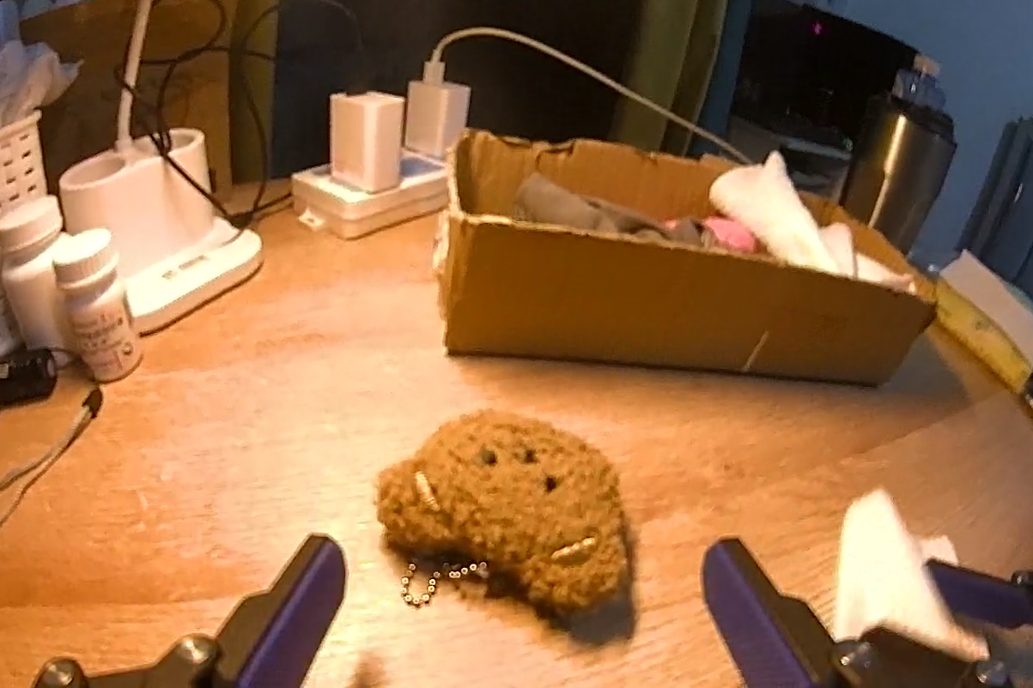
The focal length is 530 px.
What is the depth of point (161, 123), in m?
0.218
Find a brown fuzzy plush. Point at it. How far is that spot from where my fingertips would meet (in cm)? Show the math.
Where the fingertips would meet: pixel (519, 544), depth ≈ 13.1 cm
Brown fuzzy plush: pixel (501, 509), depth ≈ 14.1 cm
Forward = object depth − fingertip depth = 14.1 − 13.1 = 1.0 cm
Right of the fingertips ≈ -0.5 cm
Down from the fingertips ≈ -0.7 cm
Total distance = √(forward² + right² + down²) = √(1.0² + (-0.5)² + (-0.7)²) = 1.3 cm
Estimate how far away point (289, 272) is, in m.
0.261
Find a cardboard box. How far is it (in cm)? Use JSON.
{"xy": [659, 306], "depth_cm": 21.0}
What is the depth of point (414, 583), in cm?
14.8
